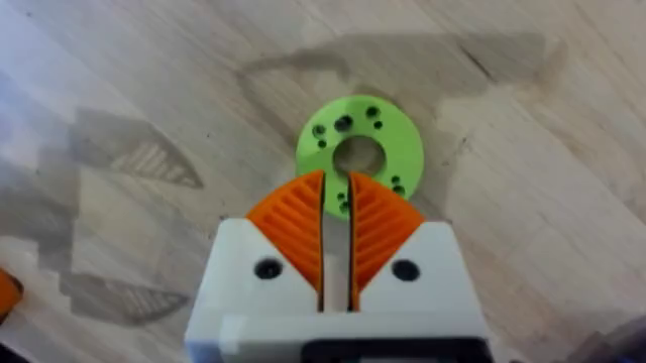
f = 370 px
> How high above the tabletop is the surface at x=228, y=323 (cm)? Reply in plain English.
Measured up from the tabletop, the surface at x=228, y=323 is at 20 centimeters.
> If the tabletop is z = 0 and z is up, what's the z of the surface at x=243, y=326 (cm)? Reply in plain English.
The surface at x=243, y=326 is 20 centimeters above the tabletop.
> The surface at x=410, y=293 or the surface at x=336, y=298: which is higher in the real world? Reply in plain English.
The one that's higher is the surface at x=410, y=293.
